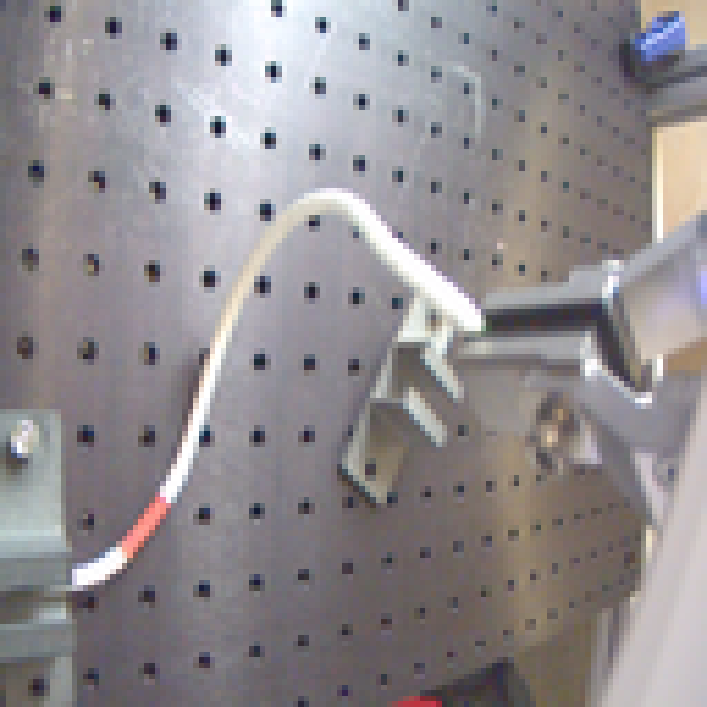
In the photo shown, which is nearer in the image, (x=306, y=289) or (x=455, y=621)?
(x=306, y=289)

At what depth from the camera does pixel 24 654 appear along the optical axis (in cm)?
16.9

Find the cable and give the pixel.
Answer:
[262,245]

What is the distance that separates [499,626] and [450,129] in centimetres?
22.8

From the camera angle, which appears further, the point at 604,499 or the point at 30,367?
the point at 604,499

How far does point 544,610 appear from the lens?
36.9cm

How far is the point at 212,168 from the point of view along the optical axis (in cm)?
23.3

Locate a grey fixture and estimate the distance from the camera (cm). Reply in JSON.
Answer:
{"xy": [400, 417], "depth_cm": 26.9}

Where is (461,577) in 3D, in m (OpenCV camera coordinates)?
(0.059, 0.095, 0.321)

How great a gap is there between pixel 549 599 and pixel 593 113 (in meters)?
0.27

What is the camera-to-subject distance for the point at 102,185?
8.37 inches

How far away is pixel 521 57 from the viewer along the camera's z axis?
35.3cm

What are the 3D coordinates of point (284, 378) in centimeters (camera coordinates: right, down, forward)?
(-3.3, 0.7, 25.4)

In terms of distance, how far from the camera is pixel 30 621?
0.18 m

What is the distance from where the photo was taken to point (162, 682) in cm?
22.1

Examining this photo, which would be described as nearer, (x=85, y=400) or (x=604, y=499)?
(x=85, y=400)

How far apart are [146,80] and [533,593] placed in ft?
1.05

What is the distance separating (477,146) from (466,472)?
0.465 feet

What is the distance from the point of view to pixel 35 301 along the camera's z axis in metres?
0.19
